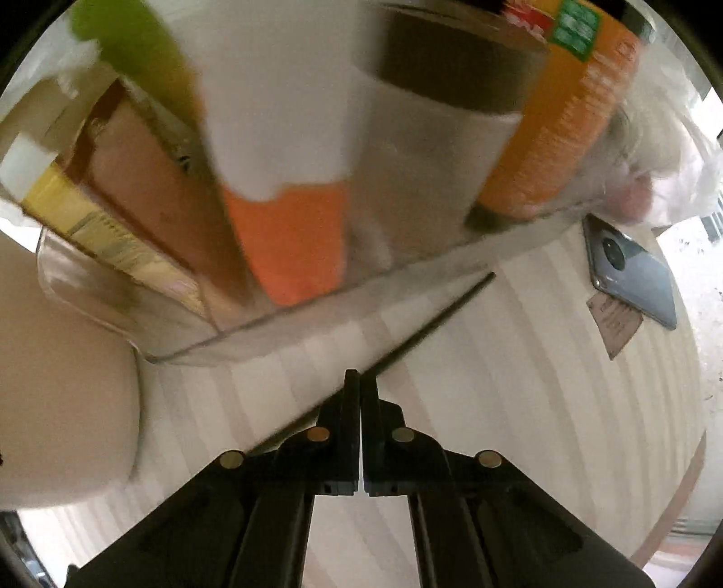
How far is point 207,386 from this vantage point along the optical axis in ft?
0.418

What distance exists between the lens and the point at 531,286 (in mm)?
154

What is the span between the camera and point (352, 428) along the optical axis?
0.078 meters

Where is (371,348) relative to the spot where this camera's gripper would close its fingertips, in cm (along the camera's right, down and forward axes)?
(0.4, -1.5, 1.2)

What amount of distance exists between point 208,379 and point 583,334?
234 mm

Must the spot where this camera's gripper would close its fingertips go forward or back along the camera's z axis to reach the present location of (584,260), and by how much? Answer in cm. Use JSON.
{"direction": "forward", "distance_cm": 3.5}

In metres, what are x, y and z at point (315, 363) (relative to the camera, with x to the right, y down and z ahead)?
(-0.023, 0.029, 0.137)

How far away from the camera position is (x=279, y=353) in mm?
138

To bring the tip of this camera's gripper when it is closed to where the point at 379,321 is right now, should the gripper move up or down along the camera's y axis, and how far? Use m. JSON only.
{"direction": "up", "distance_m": 0.029}

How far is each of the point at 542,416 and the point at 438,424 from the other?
0.219ft

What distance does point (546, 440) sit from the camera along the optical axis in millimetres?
122

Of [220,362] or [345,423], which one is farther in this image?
[220,362]

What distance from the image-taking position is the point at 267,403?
5.02 inches

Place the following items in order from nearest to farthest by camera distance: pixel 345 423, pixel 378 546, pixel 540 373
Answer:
pixel 345 423
pixel 378 546
pixel 540 373

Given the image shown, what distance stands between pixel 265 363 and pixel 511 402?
0.133 meters

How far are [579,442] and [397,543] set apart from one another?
4.97 inches

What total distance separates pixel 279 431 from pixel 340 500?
0.153 ft

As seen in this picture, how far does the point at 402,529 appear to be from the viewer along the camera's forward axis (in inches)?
4.20

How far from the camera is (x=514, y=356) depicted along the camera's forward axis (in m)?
0.139

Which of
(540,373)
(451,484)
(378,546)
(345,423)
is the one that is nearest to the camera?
(451,484)

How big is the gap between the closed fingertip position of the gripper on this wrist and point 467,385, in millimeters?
54

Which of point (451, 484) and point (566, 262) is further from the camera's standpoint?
point (566, 262)

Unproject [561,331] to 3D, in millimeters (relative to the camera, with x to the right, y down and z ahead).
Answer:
(128, 16, 145)

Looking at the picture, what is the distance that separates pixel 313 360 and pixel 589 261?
0.218 metres

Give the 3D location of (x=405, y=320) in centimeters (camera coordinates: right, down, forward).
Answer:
(2.3, 0.7, 14.7)

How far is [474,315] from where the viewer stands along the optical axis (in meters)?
0.146
